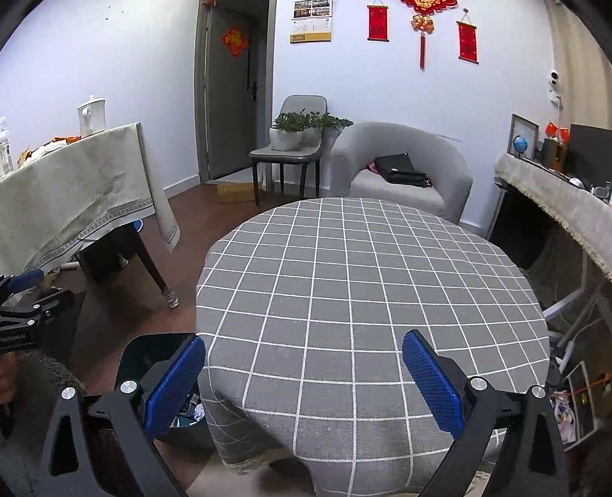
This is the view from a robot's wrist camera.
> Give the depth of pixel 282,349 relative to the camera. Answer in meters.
roughly 0.20 m
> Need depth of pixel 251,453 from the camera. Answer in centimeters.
roughly 21 cm
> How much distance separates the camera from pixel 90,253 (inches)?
roughly 36 in
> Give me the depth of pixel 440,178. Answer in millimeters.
roughly 1155 mm
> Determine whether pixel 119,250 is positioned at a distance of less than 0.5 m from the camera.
no
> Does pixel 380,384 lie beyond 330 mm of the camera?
no
